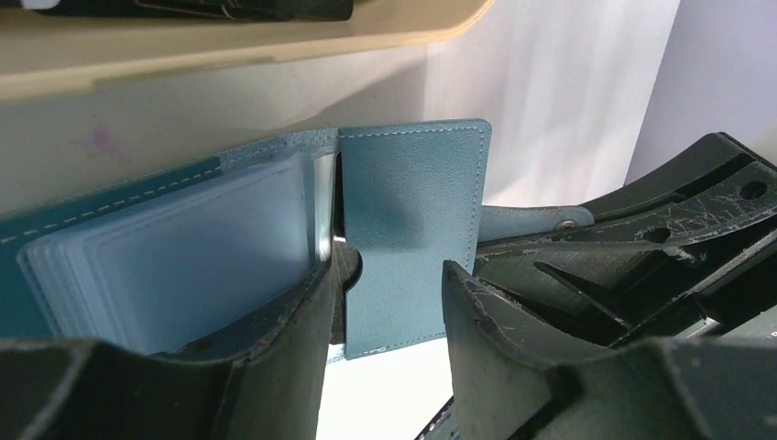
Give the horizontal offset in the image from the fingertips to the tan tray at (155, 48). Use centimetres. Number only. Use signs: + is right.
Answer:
-3.3
